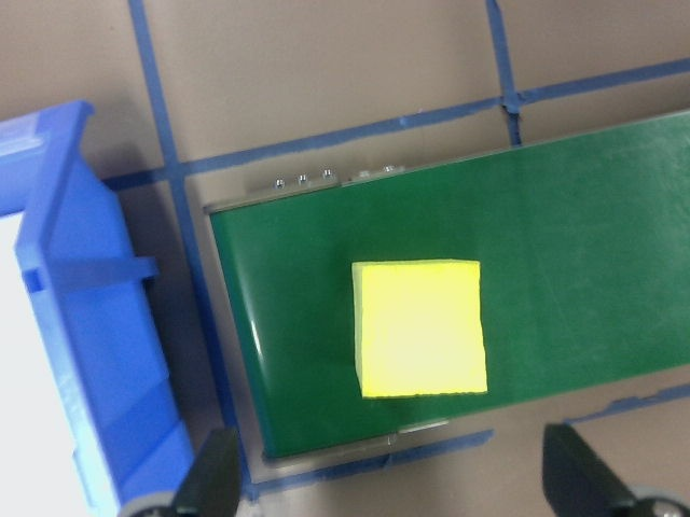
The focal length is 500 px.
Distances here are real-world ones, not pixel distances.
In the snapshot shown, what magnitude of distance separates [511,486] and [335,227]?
24.7cm

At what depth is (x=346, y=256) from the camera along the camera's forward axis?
0.945 ft

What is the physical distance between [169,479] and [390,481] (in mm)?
160

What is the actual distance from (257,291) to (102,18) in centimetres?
23.5

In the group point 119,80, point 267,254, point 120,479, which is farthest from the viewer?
point 119,80

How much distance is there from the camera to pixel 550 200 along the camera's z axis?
0.288m

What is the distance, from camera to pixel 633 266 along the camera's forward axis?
290 mm

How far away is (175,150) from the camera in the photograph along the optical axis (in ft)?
1.179

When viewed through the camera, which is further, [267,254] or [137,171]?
[137,171]

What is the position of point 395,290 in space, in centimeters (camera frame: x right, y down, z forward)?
(2.1, 1.4, 22.9)

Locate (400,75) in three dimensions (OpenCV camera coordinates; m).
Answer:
(0.037, -0.132, 0.358)

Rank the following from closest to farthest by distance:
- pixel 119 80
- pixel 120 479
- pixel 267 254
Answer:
pixel 120 479, pixel 267 254, pixel 119 80

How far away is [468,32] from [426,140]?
8.2cm

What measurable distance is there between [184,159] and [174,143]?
0.014 m

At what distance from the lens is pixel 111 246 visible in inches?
12.63

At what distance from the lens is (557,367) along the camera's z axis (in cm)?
29.4

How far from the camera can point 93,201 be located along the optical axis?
312 millimetres

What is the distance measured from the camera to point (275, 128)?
0.360 m

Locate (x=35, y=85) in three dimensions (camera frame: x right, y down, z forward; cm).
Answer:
(-22.5, -12.4, 35.5)

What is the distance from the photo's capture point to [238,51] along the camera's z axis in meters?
0.356

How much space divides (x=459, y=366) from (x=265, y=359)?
0.119 metres

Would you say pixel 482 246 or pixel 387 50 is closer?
pixel 482 246
